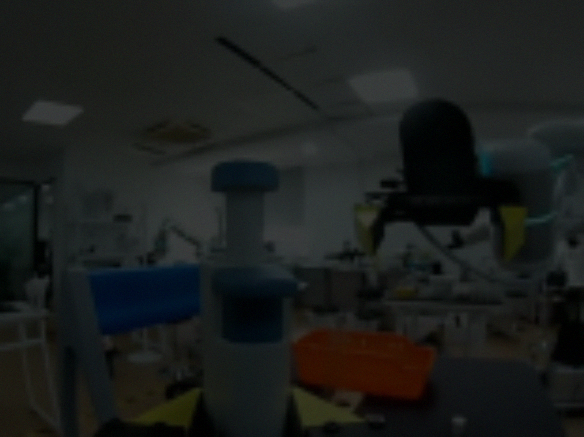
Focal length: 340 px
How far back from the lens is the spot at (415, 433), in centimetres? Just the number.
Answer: 44
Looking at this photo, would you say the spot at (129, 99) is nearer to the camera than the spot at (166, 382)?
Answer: no
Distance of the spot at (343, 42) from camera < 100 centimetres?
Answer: no
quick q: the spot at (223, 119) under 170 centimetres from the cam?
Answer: no
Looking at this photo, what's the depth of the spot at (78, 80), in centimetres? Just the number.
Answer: 255
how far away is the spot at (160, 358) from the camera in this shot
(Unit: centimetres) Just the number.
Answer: 285
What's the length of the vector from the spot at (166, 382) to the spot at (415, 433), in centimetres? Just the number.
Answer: 239
